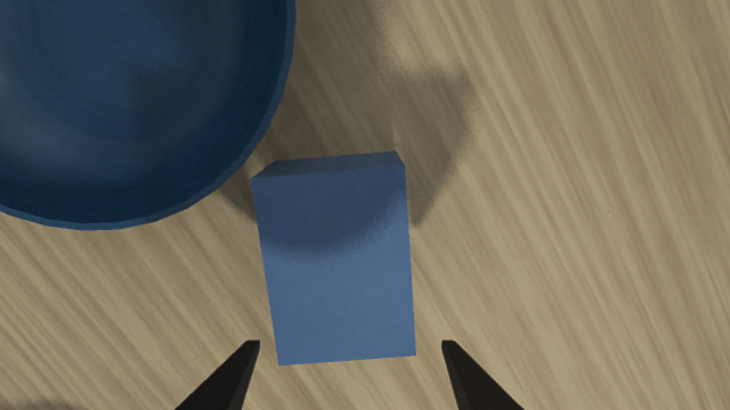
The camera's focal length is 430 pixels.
The distance between the lens and the block located at (337, 257) is 17.0 cm.
A string stretched from the block located at (337, 257) to the bowl located at (132, 104) would measure 11.9 cm.
The bowl located at (132, 104) lies at roughly 19.5 cm from the camera.
From the lens, the spot at (232, 63) is about 18.7 cm away.
Of the spot at (237, 82) and the spot at (237, 328), the more remote from the camera is the spot at (237, 328).
